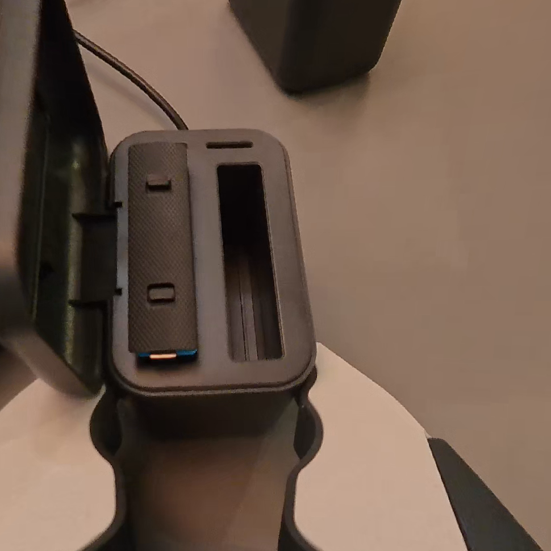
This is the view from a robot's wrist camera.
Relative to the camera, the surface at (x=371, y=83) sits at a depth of 23.3 centimetres.
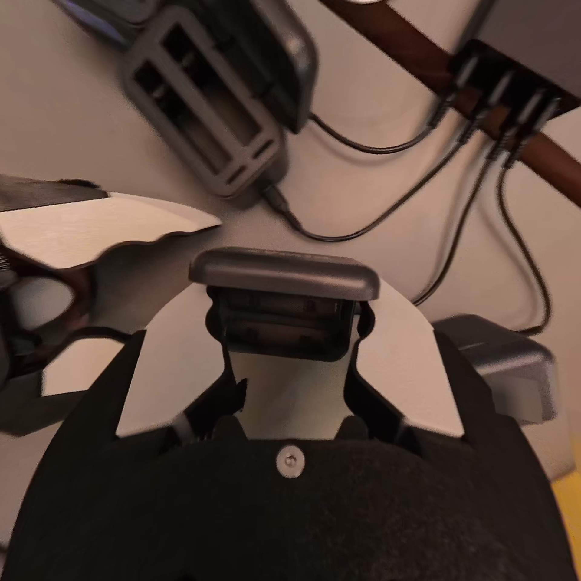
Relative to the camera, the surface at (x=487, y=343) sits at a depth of 13.8 centimetres.
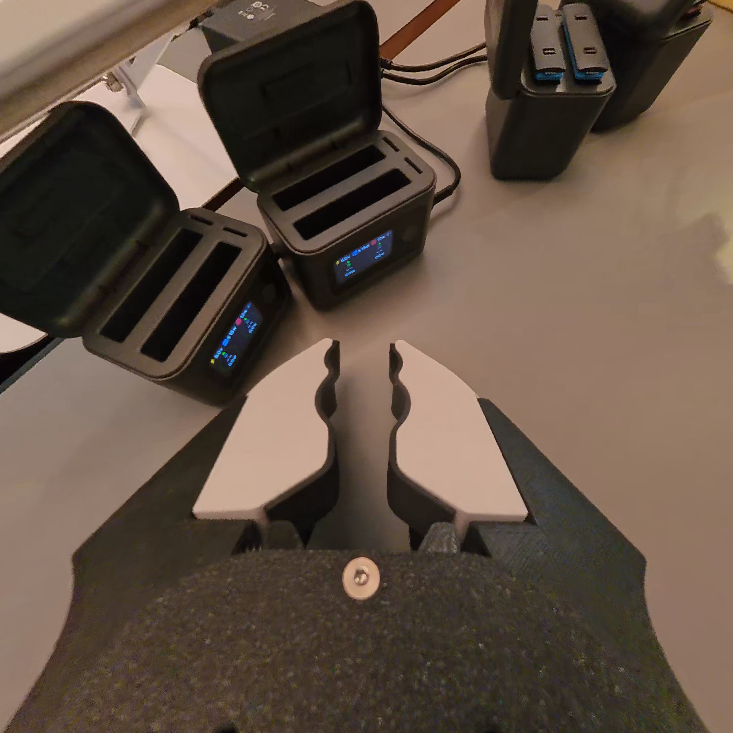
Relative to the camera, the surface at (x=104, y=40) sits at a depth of 10.1 centimetres.
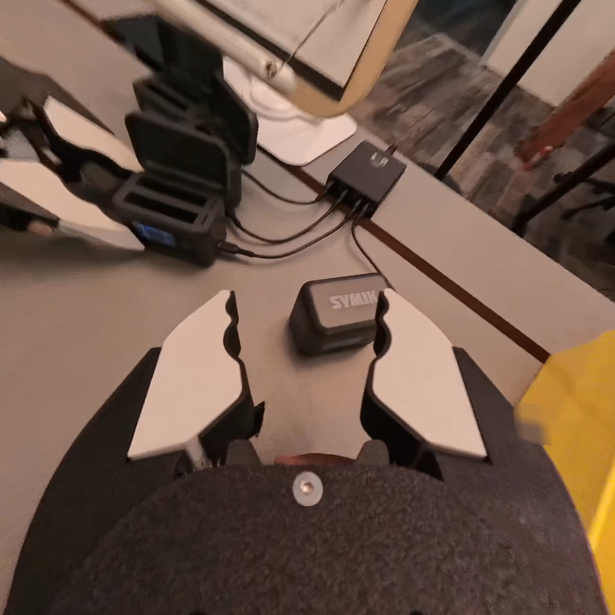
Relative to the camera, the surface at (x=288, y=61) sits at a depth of 22.2 centimetres.
